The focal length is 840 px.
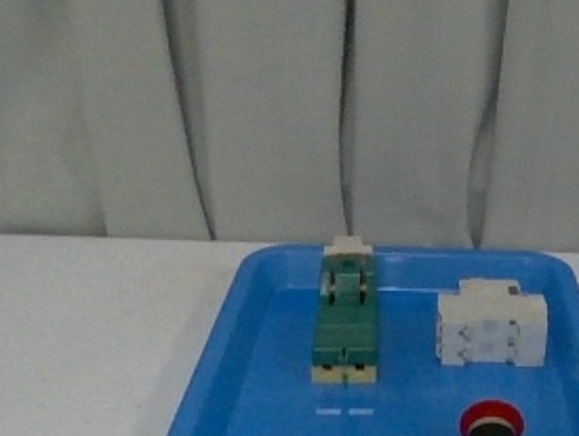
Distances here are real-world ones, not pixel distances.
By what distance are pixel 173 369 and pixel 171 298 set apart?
105mm

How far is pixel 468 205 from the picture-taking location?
0.72m

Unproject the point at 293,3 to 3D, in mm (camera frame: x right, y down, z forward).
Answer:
(5, -157, 650)

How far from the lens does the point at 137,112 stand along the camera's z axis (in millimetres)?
713

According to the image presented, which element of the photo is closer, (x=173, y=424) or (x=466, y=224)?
(x=173, y=424)

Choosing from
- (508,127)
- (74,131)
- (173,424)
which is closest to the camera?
(173,424)

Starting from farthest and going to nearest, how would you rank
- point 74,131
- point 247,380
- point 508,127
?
point 74,131
point 508,127
point 247,380

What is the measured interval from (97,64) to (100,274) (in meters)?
0.17

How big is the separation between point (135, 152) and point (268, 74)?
0.440ft

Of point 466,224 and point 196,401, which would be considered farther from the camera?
point 466,224

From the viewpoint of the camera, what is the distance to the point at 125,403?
55.5cm

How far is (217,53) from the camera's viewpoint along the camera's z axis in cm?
67.8

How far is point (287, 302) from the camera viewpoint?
666 mm

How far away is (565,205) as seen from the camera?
0.70m

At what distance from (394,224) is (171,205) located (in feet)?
0.63

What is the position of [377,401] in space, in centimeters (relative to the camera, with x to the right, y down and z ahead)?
(5.7, 11.9, 53.9)

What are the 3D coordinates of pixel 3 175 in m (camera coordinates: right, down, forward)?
(-0.240, -0.033, 0.768)

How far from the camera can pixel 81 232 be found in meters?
0.79

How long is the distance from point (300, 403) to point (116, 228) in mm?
299

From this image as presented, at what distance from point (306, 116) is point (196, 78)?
0.09 metres

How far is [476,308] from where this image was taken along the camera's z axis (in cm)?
56.7

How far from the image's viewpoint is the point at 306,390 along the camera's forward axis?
21.89 inches
